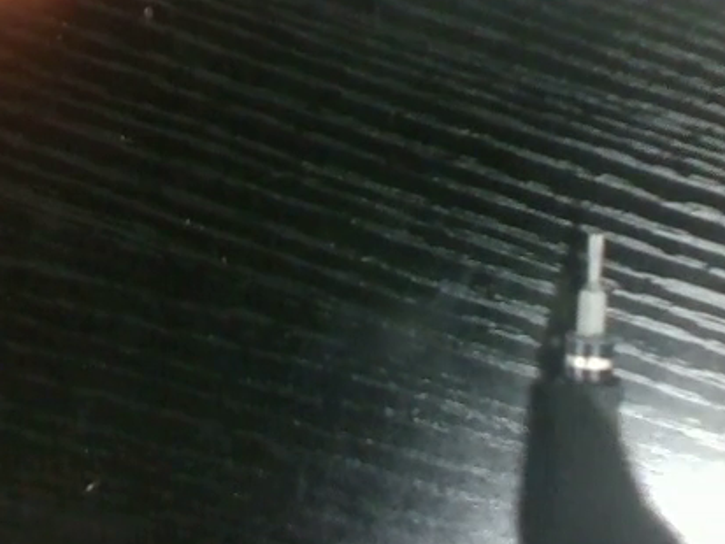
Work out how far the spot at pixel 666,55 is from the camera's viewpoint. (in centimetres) Close to 18.2 cm.
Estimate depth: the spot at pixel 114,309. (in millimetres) Maybe 185 mm.
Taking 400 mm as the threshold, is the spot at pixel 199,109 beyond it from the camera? No
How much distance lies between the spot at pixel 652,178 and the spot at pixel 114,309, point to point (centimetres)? Close to 9.6 cm.
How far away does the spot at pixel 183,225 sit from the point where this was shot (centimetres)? Looks like 18.3 cm.
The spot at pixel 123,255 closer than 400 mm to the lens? Yes
